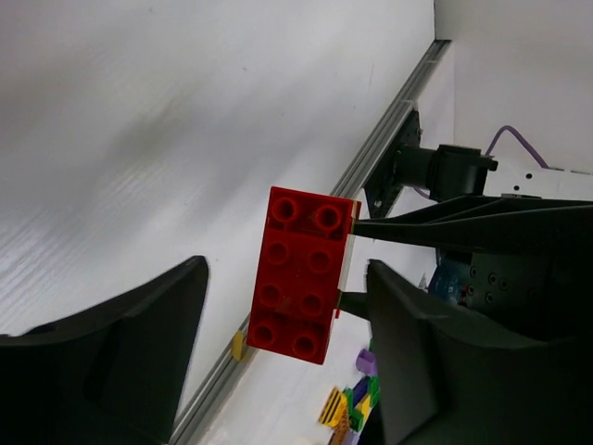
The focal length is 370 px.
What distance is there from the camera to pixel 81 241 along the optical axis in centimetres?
22.0

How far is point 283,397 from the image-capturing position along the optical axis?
48.4cm

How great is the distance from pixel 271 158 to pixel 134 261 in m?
0.157

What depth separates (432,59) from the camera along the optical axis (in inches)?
24.83

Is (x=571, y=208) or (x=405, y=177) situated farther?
(x=405, y=177)

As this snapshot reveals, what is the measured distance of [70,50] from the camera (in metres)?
0.191

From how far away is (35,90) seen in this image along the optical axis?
0.183 metres

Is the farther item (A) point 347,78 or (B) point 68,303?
(A) point 347,78

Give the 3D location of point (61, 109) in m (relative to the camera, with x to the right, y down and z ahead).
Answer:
(-0.127, -0.063, 0.194)

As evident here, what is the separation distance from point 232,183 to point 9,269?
0.166 m

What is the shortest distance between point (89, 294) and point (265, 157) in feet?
0.603

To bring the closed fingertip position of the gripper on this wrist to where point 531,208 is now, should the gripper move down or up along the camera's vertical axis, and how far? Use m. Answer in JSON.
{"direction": "up", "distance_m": 0.024}

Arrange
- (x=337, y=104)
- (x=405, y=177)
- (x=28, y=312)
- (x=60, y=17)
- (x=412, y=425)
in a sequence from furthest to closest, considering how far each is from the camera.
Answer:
(x=405, y=177) > (x=337, y=104) > (x=28, y=312) > (x=60, y=17) > (x=412, y=425)

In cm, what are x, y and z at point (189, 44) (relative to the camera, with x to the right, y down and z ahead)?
(-7.3, -12.4, 24.6)

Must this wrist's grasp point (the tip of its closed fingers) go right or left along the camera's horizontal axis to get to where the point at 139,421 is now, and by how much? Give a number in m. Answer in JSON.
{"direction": "left", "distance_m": 0.033}

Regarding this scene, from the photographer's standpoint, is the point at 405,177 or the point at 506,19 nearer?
the point at 405,177

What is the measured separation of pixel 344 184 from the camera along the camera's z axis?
1.562 ft

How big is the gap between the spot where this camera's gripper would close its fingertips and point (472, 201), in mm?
111

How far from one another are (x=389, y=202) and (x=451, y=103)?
32.3 centimetres

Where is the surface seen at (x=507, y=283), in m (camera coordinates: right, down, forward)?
(0.101, 0.027, 0.173)

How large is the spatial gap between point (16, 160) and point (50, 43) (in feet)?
0.205

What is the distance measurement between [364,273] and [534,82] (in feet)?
1.519

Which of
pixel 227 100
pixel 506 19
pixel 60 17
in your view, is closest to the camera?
pixel 60 17

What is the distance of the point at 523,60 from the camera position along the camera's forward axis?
0.629m

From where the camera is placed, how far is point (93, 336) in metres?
0.069

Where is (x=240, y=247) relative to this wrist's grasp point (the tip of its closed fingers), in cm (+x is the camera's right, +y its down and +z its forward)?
(-4.7, 0.4, 19.3)

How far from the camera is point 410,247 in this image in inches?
31.16
